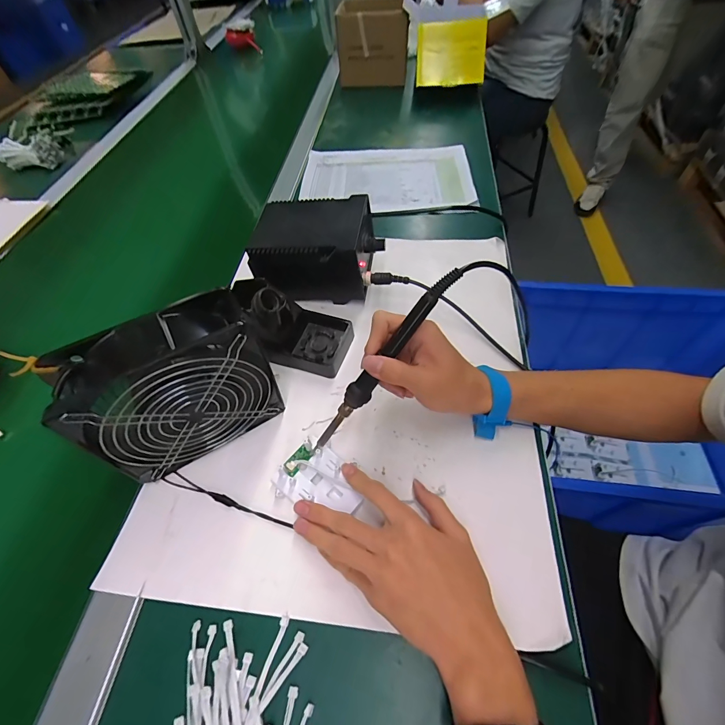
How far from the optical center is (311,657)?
0.276m

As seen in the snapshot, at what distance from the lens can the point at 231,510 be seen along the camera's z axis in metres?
0.339

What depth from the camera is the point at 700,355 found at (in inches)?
29.79

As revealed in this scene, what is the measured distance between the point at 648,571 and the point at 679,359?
56.9 cm

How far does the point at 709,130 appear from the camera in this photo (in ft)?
4.393

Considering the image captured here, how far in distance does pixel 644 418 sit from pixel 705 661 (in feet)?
0.711

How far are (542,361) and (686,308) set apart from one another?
27.3 centimetres

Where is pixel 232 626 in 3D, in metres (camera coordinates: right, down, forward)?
(-0.104, 0.210, 0.289)

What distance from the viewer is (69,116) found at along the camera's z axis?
0.827m

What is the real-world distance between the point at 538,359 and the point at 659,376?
51.9cm

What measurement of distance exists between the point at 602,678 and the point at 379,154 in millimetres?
837

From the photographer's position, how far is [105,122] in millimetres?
842

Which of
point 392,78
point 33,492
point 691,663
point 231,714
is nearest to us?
point 231,714

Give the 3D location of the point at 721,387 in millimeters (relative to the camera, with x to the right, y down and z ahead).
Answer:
(332, 23, 335)

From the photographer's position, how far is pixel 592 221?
4.905 feet

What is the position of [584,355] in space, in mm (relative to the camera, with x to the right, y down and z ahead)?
(509, -15, 831)

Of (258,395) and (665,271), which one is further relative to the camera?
(665,271)

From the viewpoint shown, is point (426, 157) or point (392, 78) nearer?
point (426, 157)

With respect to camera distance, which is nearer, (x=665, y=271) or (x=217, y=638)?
(x=217, y=638)

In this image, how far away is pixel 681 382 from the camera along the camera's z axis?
0.353 meters

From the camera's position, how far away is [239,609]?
0.295 metres

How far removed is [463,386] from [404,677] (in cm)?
22.5

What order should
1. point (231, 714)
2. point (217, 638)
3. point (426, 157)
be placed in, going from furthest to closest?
point (426, 157)
point (217, 638)
point (231, 714)
